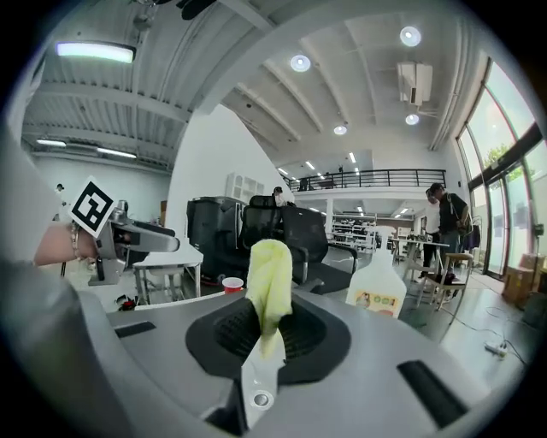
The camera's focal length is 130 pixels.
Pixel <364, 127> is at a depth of 395.1 cm.
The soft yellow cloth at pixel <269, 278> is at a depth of 9.2 cm.
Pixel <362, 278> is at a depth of 19.3 cm.
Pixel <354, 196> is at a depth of 501.7 cm.
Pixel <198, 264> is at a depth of 83.2 cm.
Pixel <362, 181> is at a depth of 486.6 cm.
